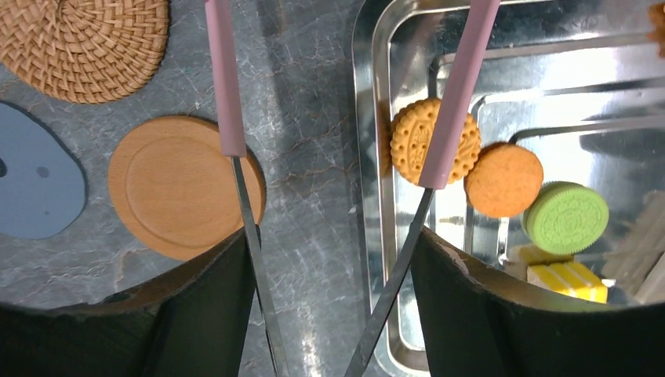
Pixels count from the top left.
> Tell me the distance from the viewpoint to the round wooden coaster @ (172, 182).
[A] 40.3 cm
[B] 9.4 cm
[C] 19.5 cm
C
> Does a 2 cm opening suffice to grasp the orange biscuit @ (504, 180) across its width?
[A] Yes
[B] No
B
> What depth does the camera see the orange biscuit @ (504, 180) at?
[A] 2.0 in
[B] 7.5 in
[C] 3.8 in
B
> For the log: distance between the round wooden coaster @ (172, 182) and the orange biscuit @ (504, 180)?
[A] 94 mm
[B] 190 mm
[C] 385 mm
B
